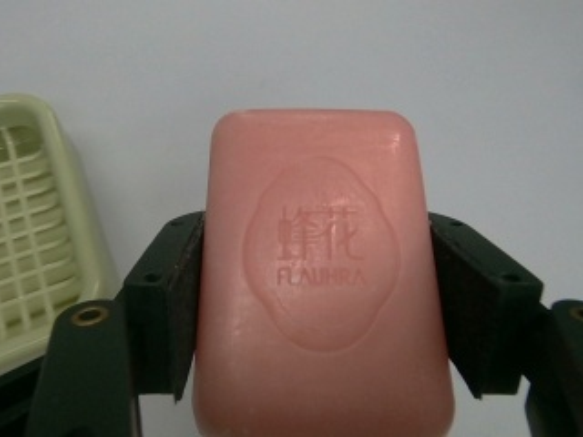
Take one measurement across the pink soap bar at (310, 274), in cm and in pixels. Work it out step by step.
Actual size ≈ 4.5 cm
Endpoints: (203, 274), (434, 274)
Size in the image = 434 - 203 = 231 px
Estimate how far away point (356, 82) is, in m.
0.256
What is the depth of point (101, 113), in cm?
22.2
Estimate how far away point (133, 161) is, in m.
0.210
